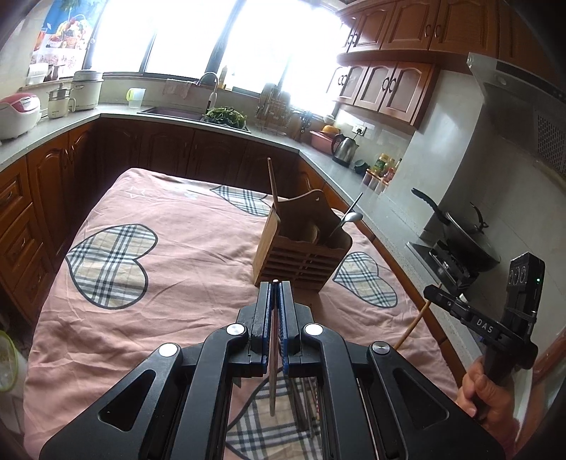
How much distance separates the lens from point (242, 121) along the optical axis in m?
1.471

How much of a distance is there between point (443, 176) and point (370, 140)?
0.933 m

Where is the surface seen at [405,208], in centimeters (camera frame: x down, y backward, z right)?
(-12.1, -95.7, 67.3)

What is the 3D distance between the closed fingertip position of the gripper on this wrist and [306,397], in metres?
0.237

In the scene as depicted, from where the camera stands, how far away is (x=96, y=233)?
334mm

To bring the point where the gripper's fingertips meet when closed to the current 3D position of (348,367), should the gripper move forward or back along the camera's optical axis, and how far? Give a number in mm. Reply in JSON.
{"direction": "back", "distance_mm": 75}

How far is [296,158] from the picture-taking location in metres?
1.469

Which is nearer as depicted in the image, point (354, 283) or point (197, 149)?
point (354, 283)

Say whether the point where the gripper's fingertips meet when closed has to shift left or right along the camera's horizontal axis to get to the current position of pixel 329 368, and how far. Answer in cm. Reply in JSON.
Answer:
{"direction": "right", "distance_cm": 1.8}

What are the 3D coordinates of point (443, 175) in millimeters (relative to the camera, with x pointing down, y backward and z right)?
(-257, -745, 782)

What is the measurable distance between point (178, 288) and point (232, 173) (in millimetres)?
1250

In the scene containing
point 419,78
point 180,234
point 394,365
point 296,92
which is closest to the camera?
point 394,365

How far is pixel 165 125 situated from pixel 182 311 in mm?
1280

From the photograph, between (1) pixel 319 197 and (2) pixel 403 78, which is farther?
(2) pixel 403 78

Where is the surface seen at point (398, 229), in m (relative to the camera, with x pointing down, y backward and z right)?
(-0.011, -0.816, 0.534)

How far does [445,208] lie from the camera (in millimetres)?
767

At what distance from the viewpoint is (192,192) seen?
592 millimetres

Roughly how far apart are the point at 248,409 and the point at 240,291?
8.12 inches

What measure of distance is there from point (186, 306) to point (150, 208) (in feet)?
0.927

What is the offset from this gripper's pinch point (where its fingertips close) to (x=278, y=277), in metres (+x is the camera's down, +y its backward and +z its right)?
(0.050, -0.270, 0.012)

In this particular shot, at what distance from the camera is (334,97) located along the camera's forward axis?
1.571 meters

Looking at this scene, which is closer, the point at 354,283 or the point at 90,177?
the point at 354,283

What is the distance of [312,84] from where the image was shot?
1819 mm

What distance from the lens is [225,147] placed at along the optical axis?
4.384 feet

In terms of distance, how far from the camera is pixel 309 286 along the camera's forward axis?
42.8 cm

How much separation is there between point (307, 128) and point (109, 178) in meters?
1.672

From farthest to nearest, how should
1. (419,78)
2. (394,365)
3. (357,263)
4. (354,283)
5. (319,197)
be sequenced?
(419,78)
(357,263)
(354,283)
(319,197)
(394,365)
